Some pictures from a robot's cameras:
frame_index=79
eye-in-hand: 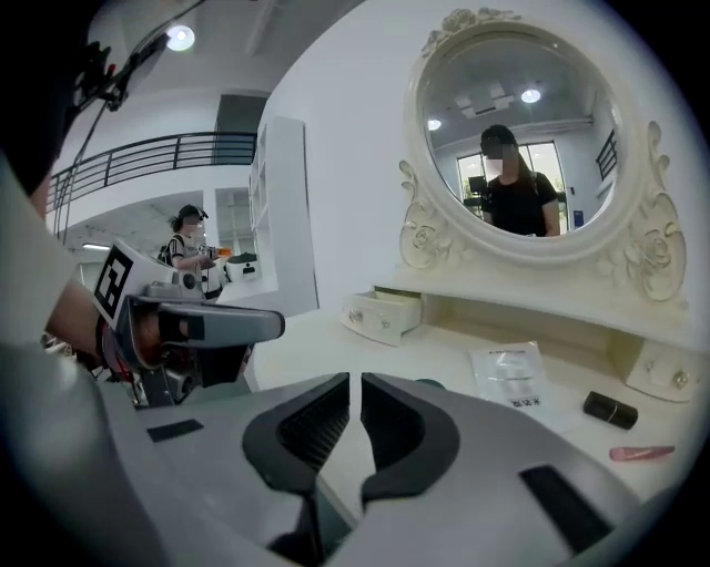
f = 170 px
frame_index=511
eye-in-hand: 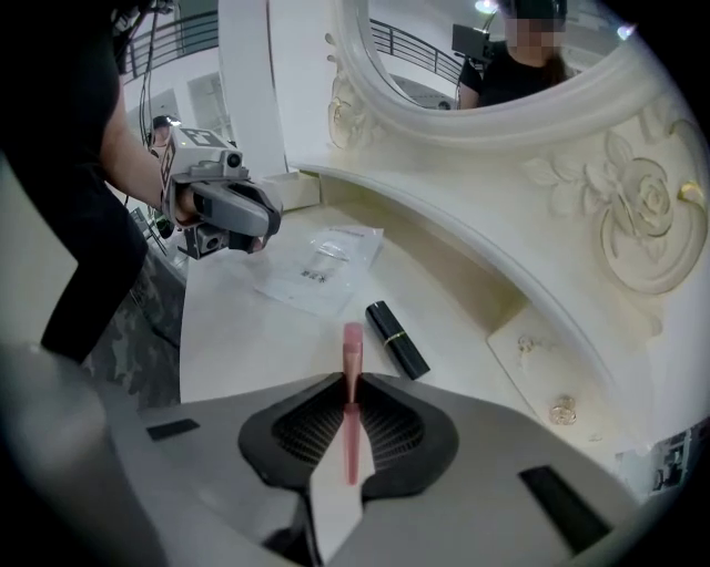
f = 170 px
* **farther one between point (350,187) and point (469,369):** point (350,187)
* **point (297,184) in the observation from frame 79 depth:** 0.92 meters
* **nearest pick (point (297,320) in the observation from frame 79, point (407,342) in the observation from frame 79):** point (407,342) in the observation from frame 79
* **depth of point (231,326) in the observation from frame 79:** 0.11 meters
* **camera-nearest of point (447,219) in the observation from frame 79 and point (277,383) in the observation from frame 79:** point (277,383) in the observation from frame 79
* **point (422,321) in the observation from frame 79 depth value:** 0.35 meters
